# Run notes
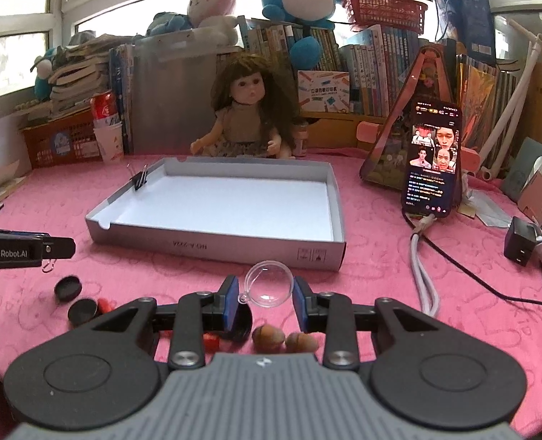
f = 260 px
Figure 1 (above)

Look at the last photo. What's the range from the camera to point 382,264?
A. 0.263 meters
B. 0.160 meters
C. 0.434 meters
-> A
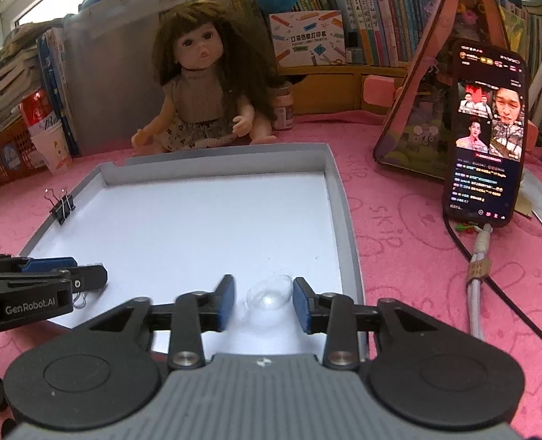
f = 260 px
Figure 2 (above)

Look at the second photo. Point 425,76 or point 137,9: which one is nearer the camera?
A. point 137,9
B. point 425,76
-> B
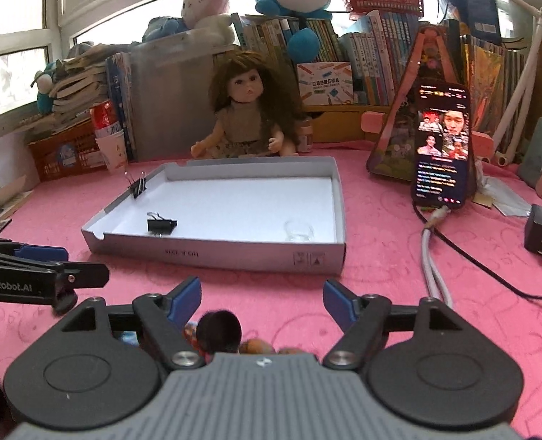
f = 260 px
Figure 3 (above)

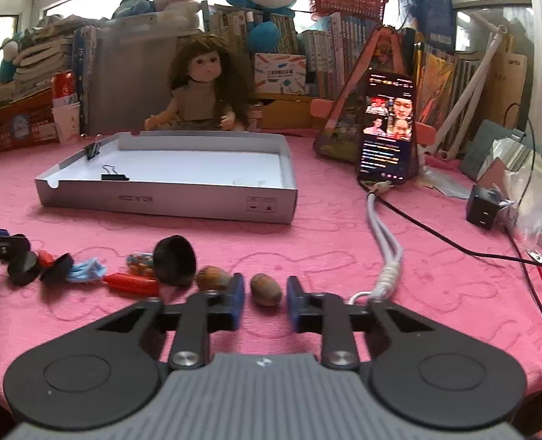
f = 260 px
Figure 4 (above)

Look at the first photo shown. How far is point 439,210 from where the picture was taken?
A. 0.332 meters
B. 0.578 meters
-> A
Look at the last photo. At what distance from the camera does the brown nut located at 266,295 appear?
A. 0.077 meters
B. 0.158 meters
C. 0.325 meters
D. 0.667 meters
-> B
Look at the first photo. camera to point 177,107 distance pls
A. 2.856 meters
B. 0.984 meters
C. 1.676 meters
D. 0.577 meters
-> D
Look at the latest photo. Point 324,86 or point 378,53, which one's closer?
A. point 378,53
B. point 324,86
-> A
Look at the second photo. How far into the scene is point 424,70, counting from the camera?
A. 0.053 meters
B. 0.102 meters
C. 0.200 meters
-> C
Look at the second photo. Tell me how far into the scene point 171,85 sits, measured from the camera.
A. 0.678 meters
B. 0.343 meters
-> B
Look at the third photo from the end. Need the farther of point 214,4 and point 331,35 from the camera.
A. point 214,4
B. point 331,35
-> B
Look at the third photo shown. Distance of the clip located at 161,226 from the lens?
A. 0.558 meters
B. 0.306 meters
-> B
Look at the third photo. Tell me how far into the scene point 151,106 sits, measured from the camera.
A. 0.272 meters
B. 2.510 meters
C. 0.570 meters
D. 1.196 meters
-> C
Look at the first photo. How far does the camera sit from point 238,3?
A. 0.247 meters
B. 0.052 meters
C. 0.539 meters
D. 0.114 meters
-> C
